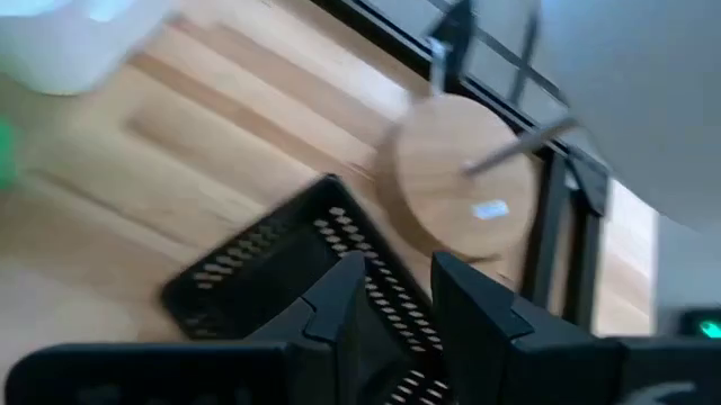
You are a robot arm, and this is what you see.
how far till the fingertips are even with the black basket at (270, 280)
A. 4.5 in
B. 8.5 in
A
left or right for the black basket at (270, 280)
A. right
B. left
B
